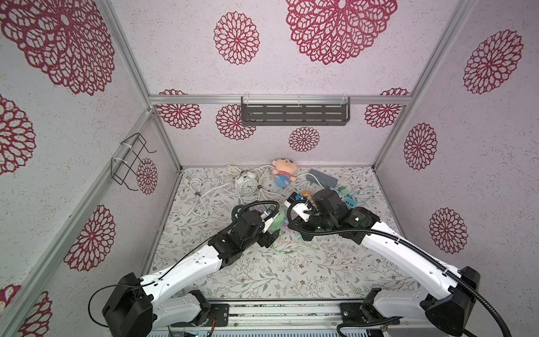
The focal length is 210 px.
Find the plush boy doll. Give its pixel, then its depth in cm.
(283, 169), 112.4 cm
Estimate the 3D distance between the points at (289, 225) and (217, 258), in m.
0.274
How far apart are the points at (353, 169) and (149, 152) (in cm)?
106.7
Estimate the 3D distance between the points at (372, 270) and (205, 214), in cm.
78.9
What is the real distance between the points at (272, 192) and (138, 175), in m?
0.626
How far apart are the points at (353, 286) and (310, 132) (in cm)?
75.2
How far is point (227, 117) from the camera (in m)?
1.038
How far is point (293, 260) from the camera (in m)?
0.887
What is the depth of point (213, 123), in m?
1.057
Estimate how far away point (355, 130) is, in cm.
110.6
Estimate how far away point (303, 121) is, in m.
0.956
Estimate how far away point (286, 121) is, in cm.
95.5
